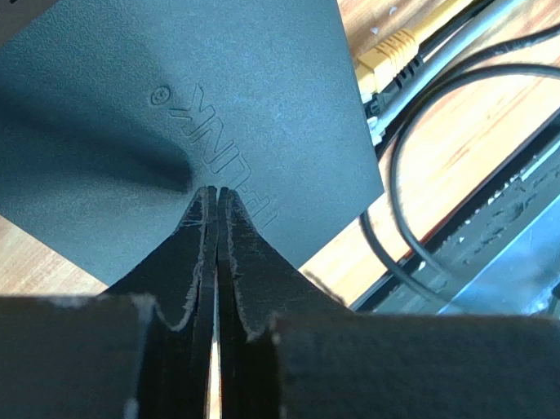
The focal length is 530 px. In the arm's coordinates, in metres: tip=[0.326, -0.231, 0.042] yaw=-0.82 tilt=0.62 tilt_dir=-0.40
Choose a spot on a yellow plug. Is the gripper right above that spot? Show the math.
Yellow plug: pixel (384, 59)
Where the gripper would land: (162, 142)
Offset right in the picture ~ 0.079 m
Offset up in the picture ~ 0.016 m
Picture right, in the arm's axes = (cos(yaw), sin(yaw)) = (cos(-0.82), sin(-0.82)) = (0.682, -0.731)
Picture up, in the arm's axes = (-sin(yaw), cos(yaw)) = (0.731, 0.682)
Move = offset right * picture right + offset up * picture up = 0.079 * (0.682, -0.731) + 0.016 * (0.731, 0.682) = (0.066, -0.047) m
New position = tip + move = (0.326, -0.231) + (0.066, -0.047) = (0.392, -0.278) m
Length of the move = sqrt(0.066**2 + (-0.047)**2) = 0.081 m
Lined up (within 0.02 m)? 0.081 >= 0.02, so no
